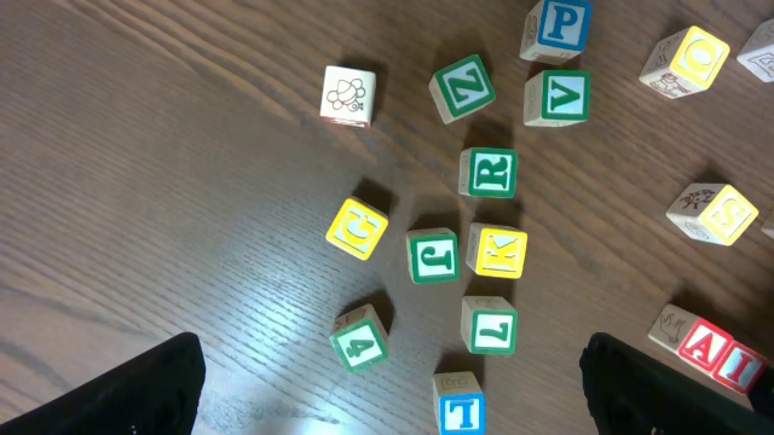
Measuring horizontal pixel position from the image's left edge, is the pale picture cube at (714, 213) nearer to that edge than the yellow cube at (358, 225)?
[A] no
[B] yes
[A]
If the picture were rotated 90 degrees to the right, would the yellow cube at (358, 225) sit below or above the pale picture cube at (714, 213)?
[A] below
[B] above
[B]
